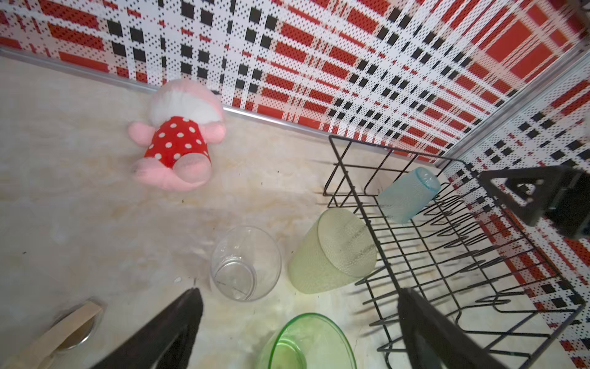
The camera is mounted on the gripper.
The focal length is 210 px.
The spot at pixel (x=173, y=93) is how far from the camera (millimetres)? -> 302 mm.
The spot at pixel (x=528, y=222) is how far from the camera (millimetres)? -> 239 mm.
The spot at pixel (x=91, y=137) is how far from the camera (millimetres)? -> 299 mm.
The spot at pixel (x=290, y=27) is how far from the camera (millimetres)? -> 406 mm.
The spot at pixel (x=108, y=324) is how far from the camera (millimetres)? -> 202 mm.
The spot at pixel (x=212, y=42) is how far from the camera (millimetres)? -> 404 mm.
